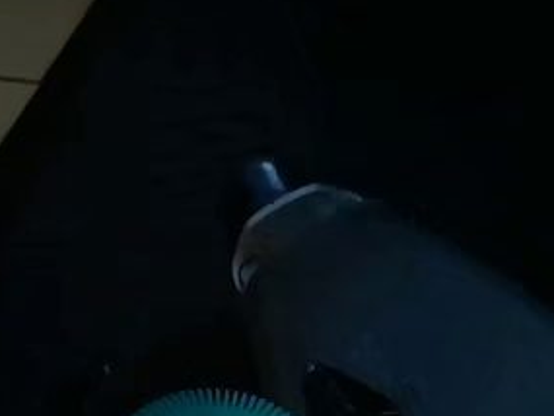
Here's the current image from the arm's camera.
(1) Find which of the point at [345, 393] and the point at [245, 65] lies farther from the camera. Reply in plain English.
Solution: Of the pair the point at [345, 393] and the point at [245, 65], the one farther out is the point at [245, 65].
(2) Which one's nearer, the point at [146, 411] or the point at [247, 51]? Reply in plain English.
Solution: From the camera's viewpoint, the closer of the point at [146, 411] and the point at [247, 51] is the point at [146, 411].
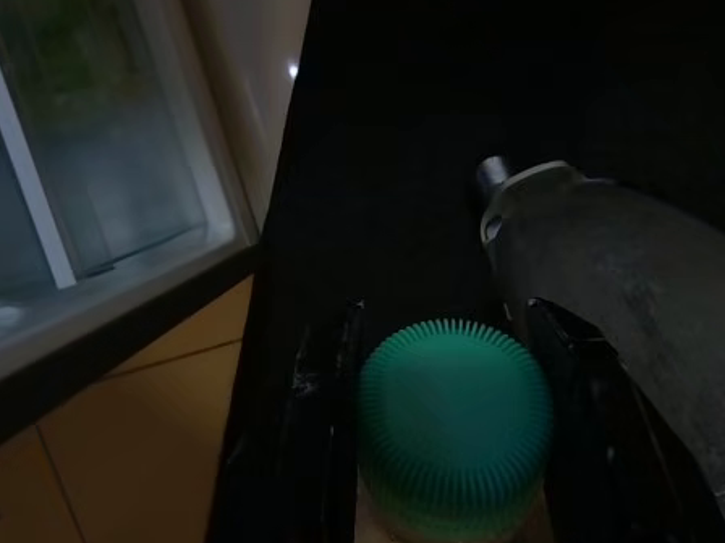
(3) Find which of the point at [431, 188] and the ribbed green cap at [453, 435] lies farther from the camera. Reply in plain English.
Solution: Of the pair the point at [431, 188] and the ribbed green cap at [453, 435], the one farther out is the point at [431, 188].
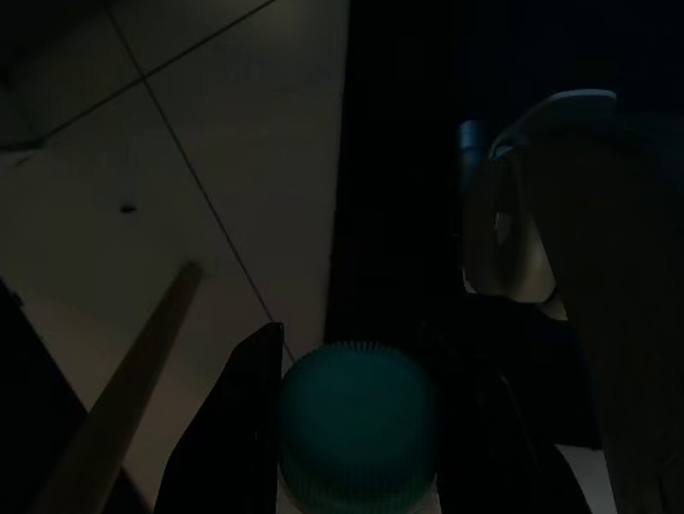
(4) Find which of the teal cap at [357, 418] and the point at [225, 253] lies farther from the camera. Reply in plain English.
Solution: Of the pair the teal cap at [357, 418] and the point at [225, 253], the one farther out is the point at [225, 253].
